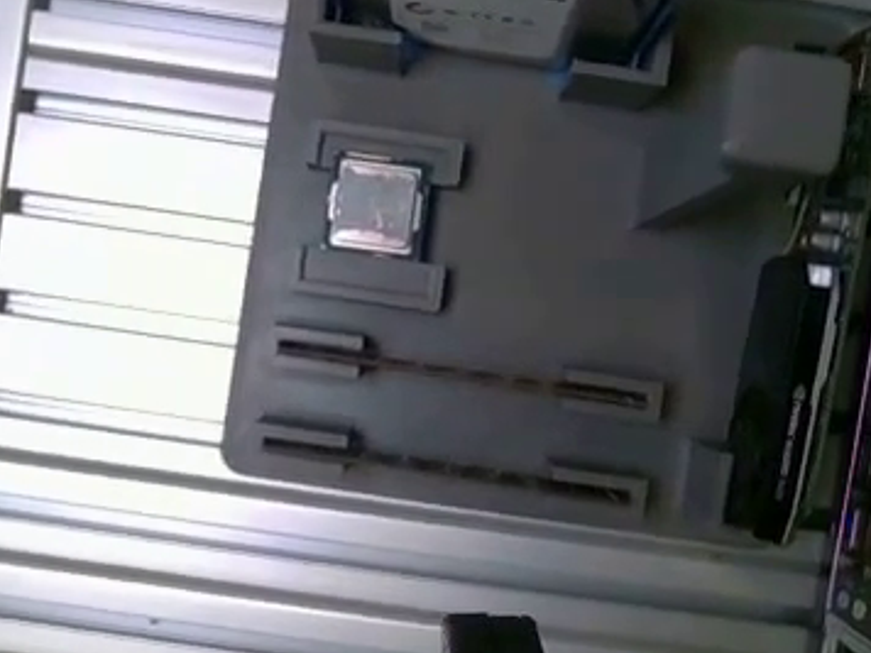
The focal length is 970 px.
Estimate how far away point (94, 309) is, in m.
0.375
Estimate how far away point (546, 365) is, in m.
0.369
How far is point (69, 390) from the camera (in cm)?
37.5
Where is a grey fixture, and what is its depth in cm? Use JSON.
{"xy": [715, 341], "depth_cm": 36.9}
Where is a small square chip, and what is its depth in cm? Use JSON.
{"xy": [378, 206], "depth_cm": 35.7}
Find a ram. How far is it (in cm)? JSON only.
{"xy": [466, 372], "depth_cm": 36.7}
